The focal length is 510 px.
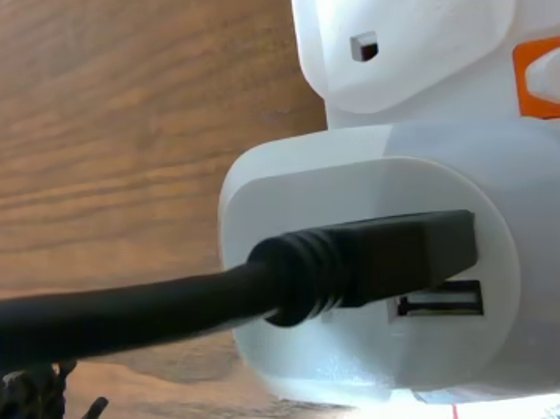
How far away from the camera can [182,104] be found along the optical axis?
17.7 centimetres

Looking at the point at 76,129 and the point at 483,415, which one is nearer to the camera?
the point at 483,415

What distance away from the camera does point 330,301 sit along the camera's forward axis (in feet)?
0.165

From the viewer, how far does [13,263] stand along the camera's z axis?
0.755ft

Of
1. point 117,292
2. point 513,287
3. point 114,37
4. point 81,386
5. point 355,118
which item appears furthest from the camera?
point 81,386

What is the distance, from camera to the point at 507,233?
0.239 ft

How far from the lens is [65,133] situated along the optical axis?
20.8 centimetres

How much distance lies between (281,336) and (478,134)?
4.9cm

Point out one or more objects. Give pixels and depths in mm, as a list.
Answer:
- white elongated power strip [429,10]: 103 mm
- white rounded plastic adapter [524,183]: 74 mm

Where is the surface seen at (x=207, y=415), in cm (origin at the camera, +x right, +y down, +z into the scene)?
(-2.5, 7.1, 18.0)

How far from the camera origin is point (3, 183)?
0.755ft

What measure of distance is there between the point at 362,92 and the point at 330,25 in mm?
17

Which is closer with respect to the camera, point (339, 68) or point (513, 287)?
point (513, 287)

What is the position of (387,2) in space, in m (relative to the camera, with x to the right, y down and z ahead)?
(0.023, -0.045, 0.108)

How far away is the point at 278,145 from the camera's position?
9.4 cm

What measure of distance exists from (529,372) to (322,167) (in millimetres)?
45

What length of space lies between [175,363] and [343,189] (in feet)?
0.413

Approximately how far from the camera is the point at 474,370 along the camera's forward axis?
3.03 inches
